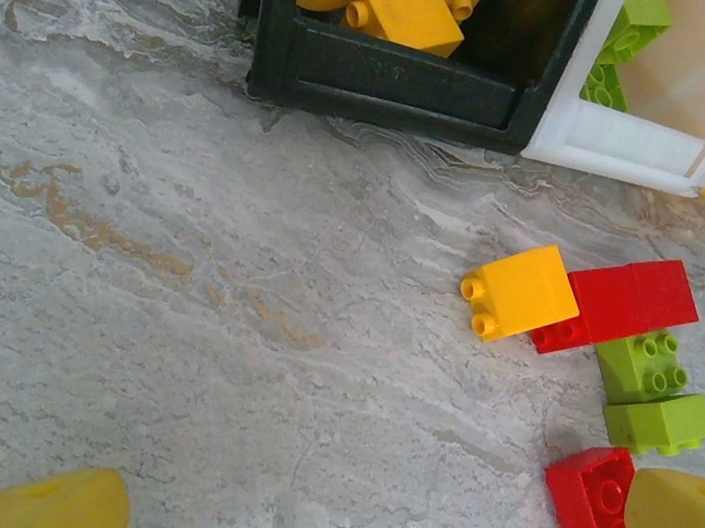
Q: Which side edge of the image is the orange-yellow brick at (x=521, y=294) not nearer to than the red block at (x=663, y=287), right or left?
A: right
Q: Going straight to the orange-yellow brick at (x=521, y=294) from the red block at (x=663, y=287), does the wrist move toward the image's left or right side?
A: left
